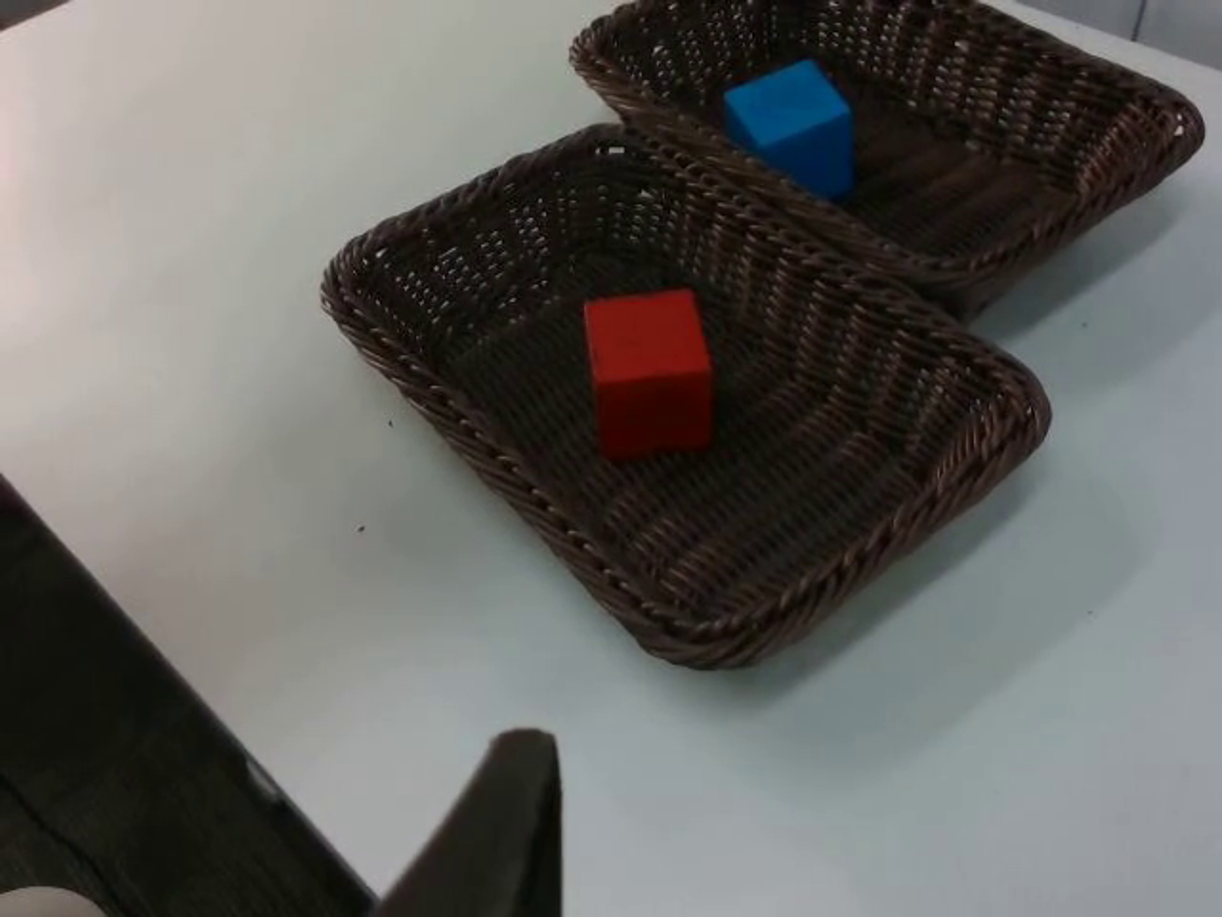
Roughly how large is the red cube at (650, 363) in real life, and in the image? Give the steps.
Physical span ~ 6.8 cm
Edge pixels: (643, 296), (660, 449)
Span in pixels = sqrt((660 - 643)**2 + (449 - 296)**2) = 154 px
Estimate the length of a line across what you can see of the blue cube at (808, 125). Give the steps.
Physical span ~ 6.7 cm
Edge pixels: (747, 83), (852, 156)
Span in pixels = sqrt((852 - 747)**2 + (156 - 83)**2) = 128 px
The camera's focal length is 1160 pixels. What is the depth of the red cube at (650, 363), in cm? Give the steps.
Depth = focal length * physical span / span in pixels = 1160 * 6.8 / 154 = 51.2 cm
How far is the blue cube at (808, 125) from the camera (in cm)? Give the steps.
Depth = focal length * physical span / span in pixels = 1160 * 6.7 / 128 = 60.7 cm
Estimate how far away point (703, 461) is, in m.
0.508
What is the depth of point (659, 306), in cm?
50.6
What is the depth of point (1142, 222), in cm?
61.5
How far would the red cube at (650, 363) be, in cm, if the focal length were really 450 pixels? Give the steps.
Depth = focal length * physical span / span in pixels = 450 * 6.8 / 154 = 19.9 cm
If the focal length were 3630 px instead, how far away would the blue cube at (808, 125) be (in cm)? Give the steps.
Depth = focal length * physical span / span in pixels = 3630 * 6.7 / 128 = 190.0 cm
